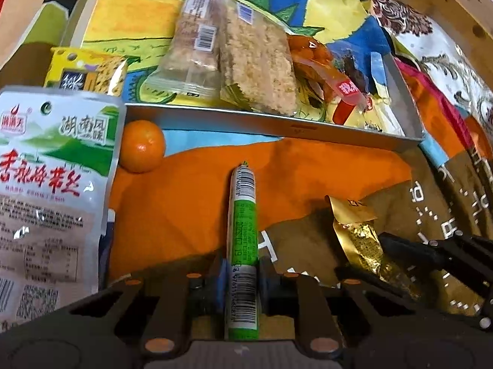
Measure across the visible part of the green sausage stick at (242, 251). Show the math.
Actual span ~ 1.7 cm
Opposite edges: (226, 251), (258, 251)
Span in pixels = 258 - 226 = 32 px
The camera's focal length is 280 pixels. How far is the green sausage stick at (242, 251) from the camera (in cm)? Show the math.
Depth = focal length * actual span / span in pixels = 280 * 1.7 / 32 = 14.9 cm
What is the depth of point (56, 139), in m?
0.13
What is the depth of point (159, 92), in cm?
19.6
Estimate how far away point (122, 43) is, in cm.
19.7
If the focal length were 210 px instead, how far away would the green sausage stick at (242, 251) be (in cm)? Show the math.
Depth = focal length * actual span / span in pixels = 210 * 1.7 / 32 = 11.2 cm
